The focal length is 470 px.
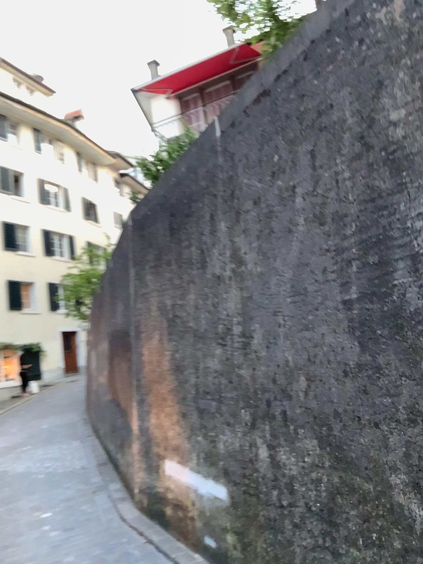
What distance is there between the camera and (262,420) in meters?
2.55

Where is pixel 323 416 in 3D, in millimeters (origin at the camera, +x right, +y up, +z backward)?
(514, -637, -2148)

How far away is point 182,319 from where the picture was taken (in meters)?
3.43

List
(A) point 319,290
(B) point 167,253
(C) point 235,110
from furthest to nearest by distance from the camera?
1. (B) point 167,253
2. (C) point 235,110
3. (A) point 319,290

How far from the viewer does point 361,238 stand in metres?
2.03

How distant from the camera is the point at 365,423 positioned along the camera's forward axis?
6.38ft

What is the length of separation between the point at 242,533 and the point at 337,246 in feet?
5.51

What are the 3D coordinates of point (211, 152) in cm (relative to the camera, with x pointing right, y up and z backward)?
(1, 84, -322)

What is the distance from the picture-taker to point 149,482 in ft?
12.6

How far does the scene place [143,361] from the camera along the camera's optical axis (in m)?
4.06

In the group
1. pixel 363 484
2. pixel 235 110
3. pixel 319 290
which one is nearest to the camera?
pixel 363 484

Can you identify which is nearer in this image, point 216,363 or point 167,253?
point 216,363

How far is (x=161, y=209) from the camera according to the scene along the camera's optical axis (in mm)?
3932

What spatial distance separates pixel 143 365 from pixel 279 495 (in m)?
1.95

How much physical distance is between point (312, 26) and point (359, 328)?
1.54 meters

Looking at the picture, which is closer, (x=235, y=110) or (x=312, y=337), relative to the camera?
(x=312, y=337)

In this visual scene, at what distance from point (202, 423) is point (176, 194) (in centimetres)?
171

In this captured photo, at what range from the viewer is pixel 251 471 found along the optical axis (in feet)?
8.55

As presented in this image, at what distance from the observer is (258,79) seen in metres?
2.72

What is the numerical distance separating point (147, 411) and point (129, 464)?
784 mm

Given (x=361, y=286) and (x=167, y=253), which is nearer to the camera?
(x=361, y=286)

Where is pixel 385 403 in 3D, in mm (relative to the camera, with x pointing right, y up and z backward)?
(691, -502, -1871)

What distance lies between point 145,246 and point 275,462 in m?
2.37
